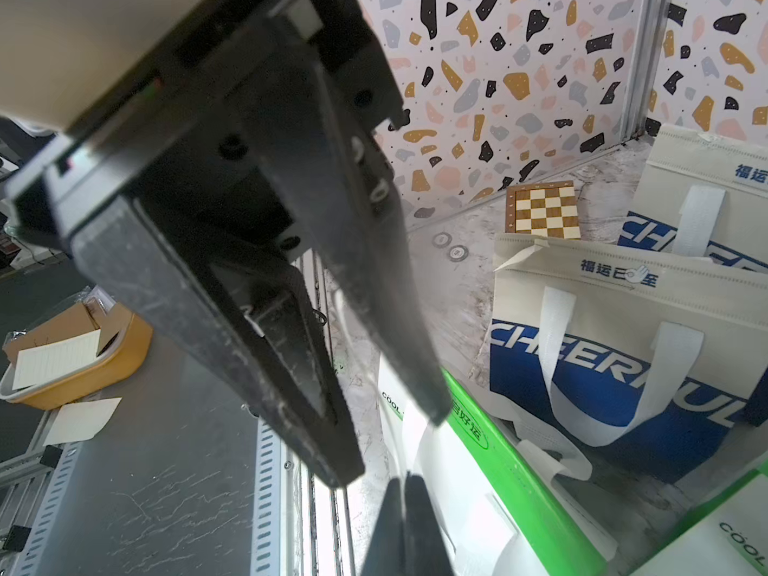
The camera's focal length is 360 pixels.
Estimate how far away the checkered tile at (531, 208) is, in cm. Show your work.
Real size: about 12.2 cm
Edge pixels: (504, 208), (576, 210)
Apparent size = sqrt((576 - 504)^2 + (210 - 208)^2) = 72 px
Depth = focal length * real size / apparent size = 360 * 12.2 / 72 = 61.0 cm
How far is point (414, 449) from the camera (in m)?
0.273
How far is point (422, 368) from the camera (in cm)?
7.9
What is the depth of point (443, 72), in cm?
65.3
